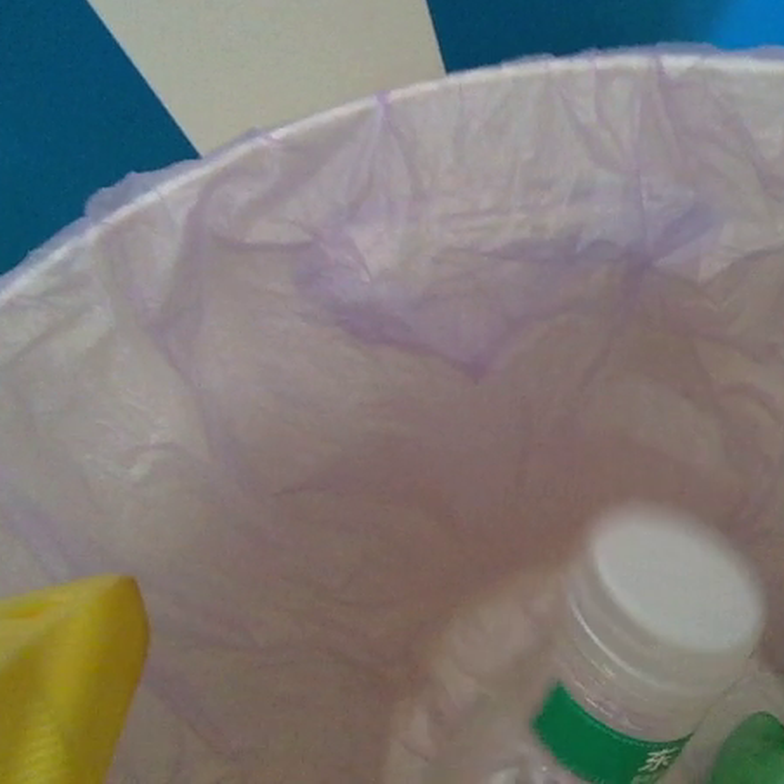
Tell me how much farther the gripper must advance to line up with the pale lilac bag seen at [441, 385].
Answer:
8.4 centimetres
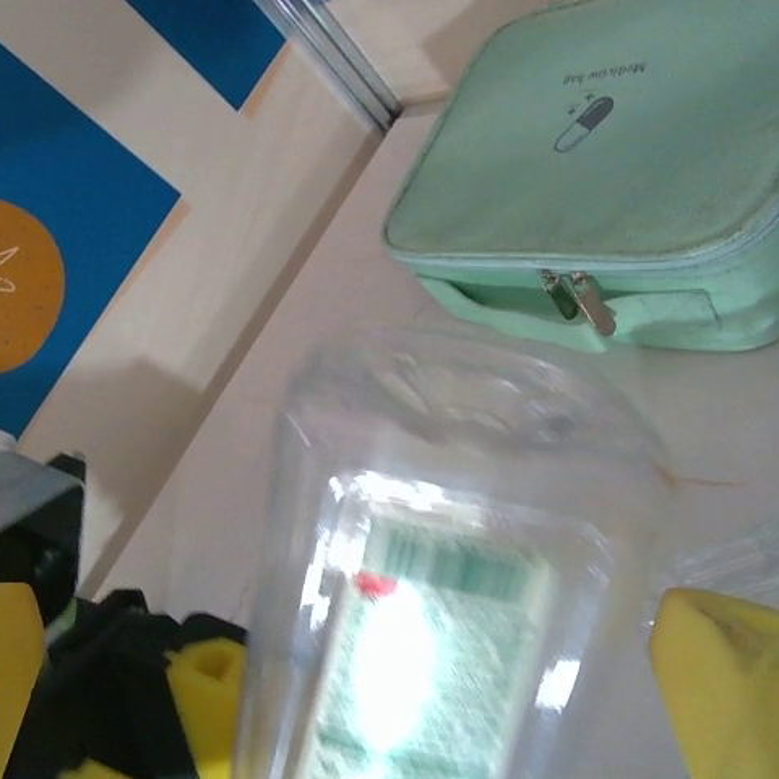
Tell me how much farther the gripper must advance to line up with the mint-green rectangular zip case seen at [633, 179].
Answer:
26.9 centimetres
